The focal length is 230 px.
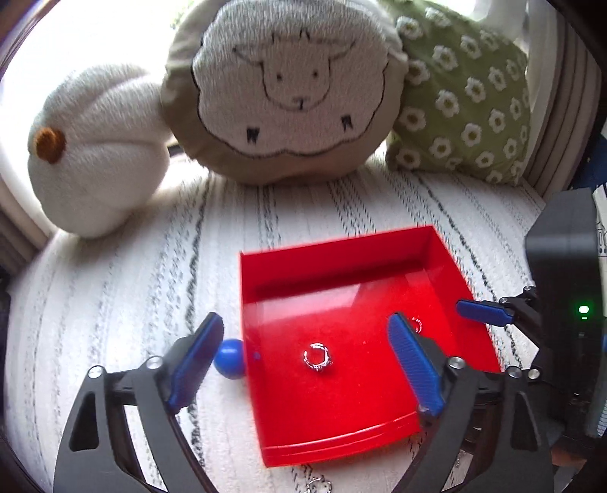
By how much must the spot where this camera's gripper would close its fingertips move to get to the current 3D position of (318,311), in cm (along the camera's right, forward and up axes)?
(1.6, 9.7, -2.5)

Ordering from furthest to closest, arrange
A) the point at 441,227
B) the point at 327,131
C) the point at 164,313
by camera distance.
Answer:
the point at 441,227
the point at 327,131
the point at 164,313

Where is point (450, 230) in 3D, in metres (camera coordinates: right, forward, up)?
(0.216, 0.290, 0.031)

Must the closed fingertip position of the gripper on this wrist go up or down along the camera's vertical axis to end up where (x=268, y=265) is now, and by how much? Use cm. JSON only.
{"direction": "up", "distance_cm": 2.2}

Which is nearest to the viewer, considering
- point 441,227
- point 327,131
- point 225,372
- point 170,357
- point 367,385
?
point 170,357

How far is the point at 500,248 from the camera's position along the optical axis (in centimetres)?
26.8

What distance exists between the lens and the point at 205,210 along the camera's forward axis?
1.062ft

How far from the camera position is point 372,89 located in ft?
0.774

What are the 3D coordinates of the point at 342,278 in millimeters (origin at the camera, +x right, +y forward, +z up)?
(42, 248, -28)

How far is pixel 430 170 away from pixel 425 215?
0.428 ft

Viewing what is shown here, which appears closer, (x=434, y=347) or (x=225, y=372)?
(x=434, y=347)

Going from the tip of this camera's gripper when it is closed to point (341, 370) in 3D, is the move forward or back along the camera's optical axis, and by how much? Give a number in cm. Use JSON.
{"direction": "forward", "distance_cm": 6.0}

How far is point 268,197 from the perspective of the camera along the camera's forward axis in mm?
335

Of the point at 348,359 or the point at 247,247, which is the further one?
the point at 247,247

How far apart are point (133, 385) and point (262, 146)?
285mm

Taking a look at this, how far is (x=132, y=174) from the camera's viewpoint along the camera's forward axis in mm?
257

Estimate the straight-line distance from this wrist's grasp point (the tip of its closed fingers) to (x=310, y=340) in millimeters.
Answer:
94

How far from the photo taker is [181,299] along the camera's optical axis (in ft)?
0.781

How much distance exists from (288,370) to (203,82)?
0.330 metres

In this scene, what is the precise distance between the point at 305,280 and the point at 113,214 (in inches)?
12.54

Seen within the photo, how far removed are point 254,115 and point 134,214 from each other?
277 millimetres

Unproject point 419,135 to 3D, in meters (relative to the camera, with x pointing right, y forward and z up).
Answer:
(0.197, 0.321, 0.195)

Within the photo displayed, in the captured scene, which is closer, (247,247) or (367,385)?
(367,385)

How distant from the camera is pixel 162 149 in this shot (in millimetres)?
295

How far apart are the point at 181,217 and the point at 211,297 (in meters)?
0.155

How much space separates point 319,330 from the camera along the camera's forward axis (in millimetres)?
216

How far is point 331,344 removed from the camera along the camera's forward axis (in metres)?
0.207
